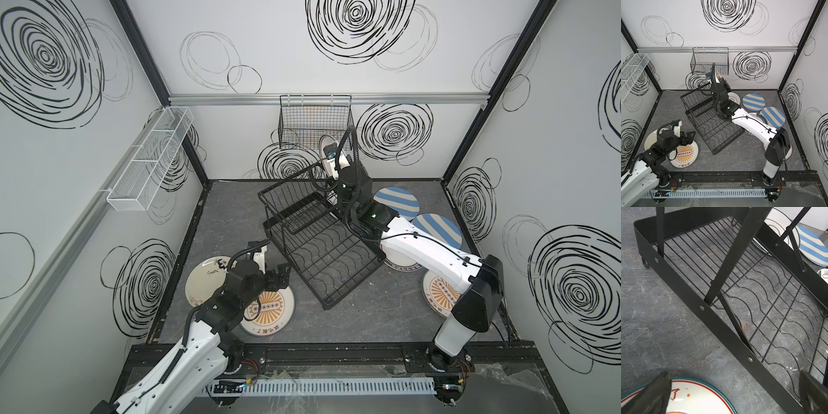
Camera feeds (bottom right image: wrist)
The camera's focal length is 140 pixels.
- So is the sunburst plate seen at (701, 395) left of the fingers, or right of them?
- Left, I think.
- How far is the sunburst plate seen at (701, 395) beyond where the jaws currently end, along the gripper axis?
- 47 millimeters or so.
